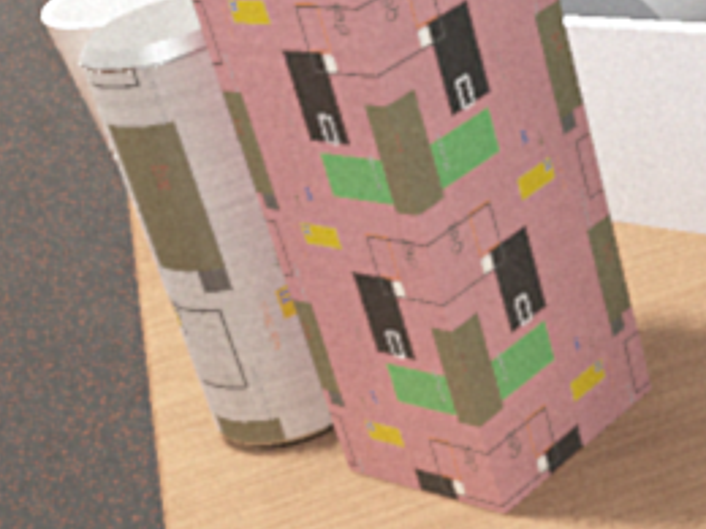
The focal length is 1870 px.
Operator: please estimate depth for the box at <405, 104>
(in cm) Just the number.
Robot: 46.9
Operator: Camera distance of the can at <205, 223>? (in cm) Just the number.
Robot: 54.9
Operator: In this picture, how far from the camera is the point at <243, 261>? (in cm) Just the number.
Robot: 55.4
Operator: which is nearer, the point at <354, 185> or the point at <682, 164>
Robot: point at <354, 185>
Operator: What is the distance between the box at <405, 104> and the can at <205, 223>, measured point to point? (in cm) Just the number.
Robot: 10.2
